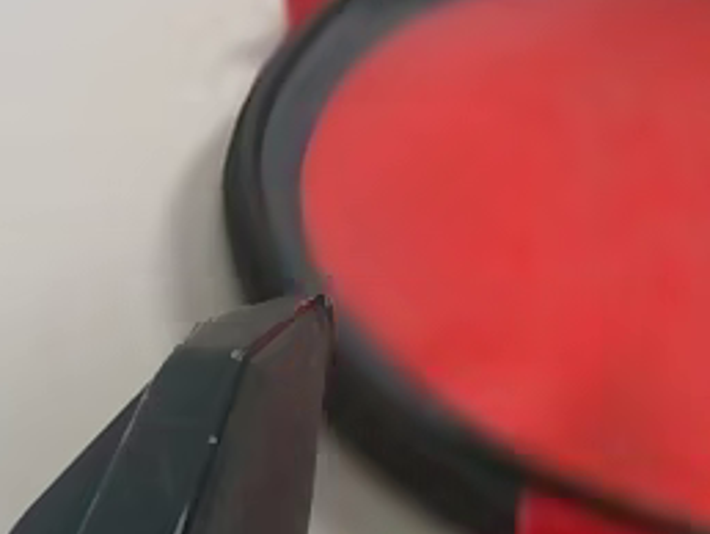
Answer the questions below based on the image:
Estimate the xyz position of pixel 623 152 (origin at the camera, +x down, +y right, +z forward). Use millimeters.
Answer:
(-23, 55, 216)

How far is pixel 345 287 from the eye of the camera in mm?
187

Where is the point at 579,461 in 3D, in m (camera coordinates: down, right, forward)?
(0.029, 0.033, 0.158)

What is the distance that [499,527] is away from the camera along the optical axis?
0.522 ft

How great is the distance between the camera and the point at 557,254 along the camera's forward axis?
0.633 ft

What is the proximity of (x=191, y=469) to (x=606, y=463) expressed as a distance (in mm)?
101

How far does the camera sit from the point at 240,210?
0.205m

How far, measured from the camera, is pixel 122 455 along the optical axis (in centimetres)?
7.1

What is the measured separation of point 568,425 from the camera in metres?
0.163

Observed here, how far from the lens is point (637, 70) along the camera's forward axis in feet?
0.773

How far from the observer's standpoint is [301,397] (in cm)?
9.1

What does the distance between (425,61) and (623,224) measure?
61 mm

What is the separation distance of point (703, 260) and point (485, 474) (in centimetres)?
6.6

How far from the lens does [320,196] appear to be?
20.4 cm

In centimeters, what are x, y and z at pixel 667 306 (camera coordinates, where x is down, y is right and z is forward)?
(0.7, 5.5, 18.5)
